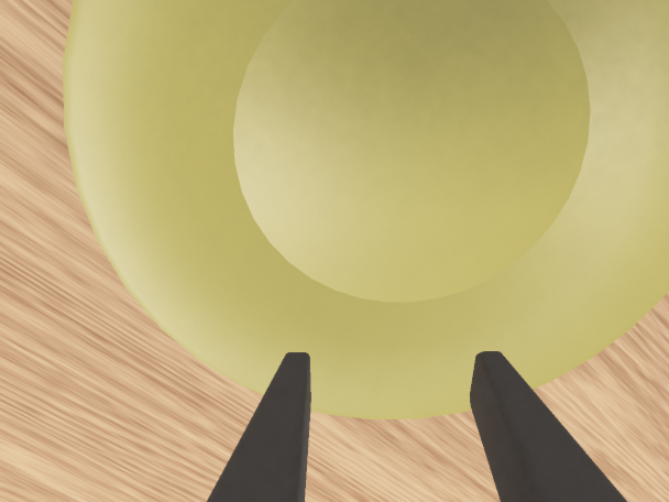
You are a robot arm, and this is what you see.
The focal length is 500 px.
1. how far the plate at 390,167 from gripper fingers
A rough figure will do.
93 mm.
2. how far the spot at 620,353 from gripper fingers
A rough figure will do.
169 mm.
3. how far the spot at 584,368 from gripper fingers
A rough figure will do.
163 mm.
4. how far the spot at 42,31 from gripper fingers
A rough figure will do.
144 mm.
